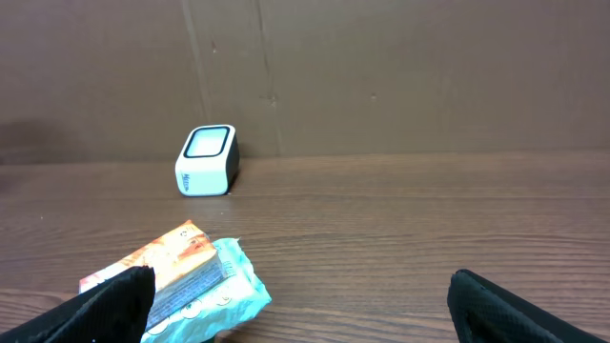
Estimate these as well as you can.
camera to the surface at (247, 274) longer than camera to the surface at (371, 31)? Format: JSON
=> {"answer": false}
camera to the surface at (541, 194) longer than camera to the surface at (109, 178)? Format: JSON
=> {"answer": false}
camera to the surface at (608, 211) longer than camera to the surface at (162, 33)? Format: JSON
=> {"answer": false}
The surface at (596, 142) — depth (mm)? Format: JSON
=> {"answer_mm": 536}
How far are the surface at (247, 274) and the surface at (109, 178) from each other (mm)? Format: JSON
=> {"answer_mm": 567}
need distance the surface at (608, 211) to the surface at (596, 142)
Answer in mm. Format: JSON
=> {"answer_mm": 217}
